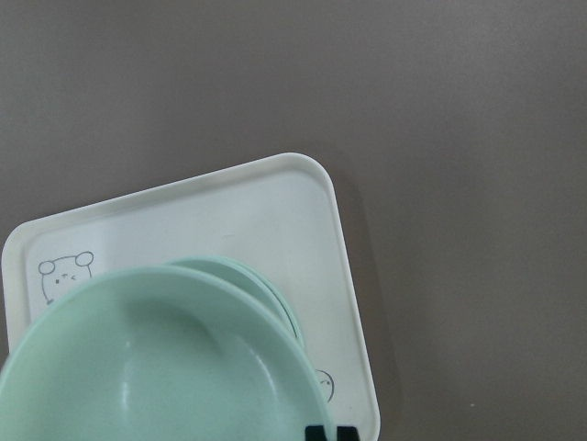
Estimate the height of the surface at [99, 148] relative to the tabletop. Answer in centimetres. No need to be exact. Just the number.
0
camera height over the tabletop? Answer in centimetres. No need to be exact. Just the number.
30
